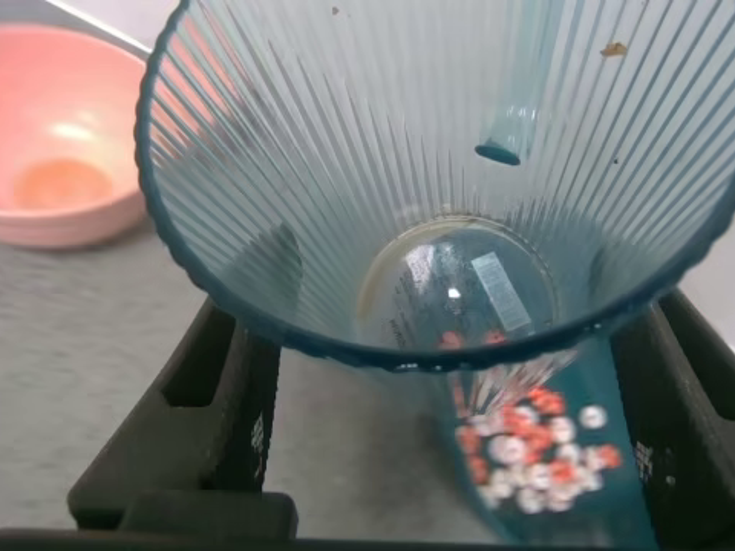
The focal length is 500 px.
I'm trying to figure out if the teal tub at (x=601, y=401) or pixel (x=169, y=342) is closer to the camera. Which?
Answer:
pixel (x=169, y=342)
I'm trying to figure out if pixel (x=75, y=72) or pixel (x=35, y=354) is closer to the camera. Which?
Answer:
pixel (x=35, y=354)
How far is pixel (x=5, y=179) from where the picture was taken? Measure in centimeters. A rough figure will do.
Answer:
about 33 centimeters
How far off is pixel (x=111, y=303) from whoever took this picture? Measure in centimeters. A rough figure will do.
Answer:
about 32 centimeters
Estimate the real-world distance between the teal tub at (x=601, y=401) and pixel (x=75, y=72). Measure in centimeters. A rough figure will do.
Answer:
about 43 centimeters
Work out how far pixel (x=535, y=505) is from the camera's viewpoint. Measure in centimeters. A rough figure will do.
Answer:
about 30 centimeters
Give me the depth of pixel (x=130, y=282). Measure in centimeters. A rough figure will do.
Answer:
about 33 centimeters
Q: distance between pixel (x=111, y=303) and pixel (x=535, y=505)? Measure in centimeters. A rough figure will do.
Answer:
about 29 centimeters
